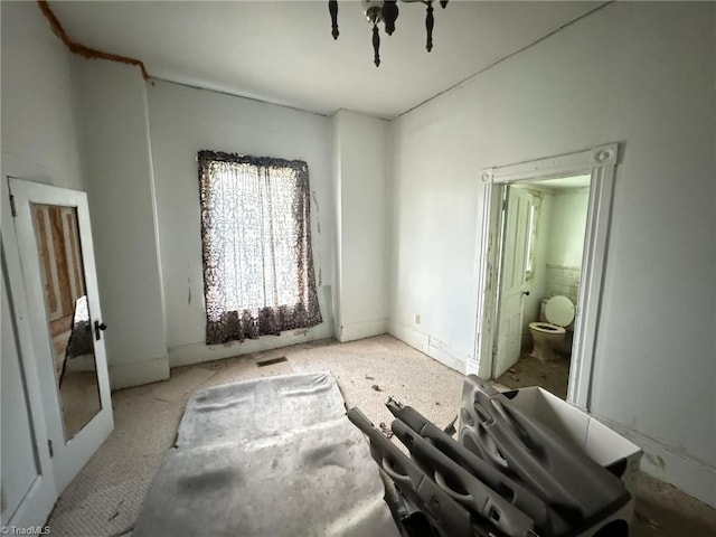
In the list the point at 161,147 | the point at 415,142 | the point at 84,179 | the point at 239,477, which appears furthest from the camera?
the point at 415,142

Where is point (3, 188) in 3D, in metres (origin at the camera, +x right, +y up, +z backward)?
(-1.61, 0.36, -1.29)

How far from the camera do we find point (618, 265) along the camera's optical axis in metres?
1.74

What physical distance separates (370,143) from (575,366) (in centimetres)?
295

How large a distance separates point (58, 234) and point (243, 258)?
1460 millimetres

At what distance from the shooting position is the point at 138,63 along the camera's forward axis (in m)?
2.30

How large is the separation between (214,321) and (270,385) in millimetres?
966

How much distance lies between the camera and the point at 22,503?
1247 millimetres

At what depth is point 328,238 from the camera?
353cm

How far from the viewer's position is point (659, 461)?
64.6 inches

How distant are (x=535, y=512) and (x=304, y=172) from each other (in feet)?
10.6

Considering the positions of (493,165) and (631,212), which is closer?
(631,212)

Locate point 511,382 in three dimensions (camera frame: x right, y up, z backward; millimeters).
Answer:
(1452, -1072, -2688)

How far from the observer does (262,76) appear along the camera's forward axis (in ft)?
8.23

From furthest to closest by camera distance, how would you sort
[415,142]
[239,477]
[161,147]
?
1. [415,142]
2. [161,147]
3. [239,477]

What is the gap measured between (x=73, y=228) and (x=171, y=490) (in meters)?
1.68

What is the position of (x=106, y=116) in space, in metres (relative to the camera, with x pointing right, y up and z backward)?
(-1.98, 1.19, -2.24)

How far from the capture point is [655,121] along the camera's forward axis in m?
1.56

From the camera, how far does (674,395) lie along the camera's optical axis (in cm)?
158

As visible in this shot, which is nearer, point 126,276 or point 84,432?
point 84,432

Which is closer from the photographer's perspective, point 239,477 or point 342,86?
point 239,477

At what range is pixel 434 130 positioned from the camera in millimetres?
2906

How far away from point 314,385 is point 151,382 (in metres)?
1.50
